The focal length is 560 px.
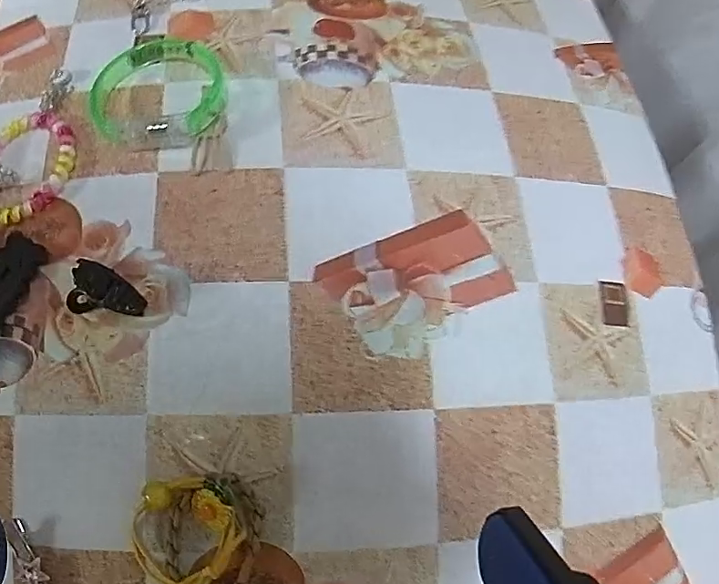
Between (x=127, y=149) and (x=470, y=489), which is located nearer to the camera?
(x=470, y=489)

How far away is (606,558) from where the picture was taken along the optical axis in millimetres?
244

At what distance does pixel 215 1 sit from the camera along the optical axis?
0.327m

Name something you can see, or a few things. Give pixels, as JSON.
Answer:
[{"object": "yellow hair tie", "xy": [197, 538]}]

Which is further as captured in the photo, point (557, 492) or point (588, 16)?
point (588, 16)

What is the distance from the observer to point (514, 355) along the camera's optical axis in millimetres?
274

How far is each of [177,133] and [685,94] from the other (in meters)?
0.544

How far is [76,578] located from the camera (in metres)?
0.202

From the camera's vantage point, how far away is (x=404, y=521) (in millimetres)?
238

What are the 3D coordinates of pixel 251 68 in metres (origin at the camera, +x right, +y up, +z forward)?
(-0.058, 0.133, 0.309)

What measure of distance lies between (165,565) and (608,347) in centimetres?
24.8

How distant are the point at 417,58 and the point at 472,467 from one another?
0.241 metres

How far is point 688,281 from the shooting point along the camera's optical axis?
312mm

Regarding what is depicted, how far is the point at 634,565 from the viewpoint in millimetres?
244

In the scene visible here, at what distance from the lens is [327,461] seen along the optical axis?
241 mm

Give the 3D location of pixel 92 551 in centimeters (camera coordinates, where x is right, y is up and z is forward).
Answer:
(-11.5, -11.5, 20.8)

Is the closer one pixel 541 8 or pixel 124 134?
pixel 124 134

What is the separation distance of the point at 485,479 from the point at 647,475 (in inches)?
3.89
